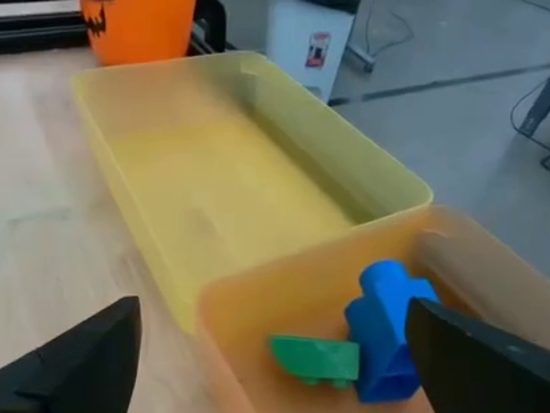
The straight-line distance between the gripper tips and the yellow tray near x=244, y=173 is 12in.
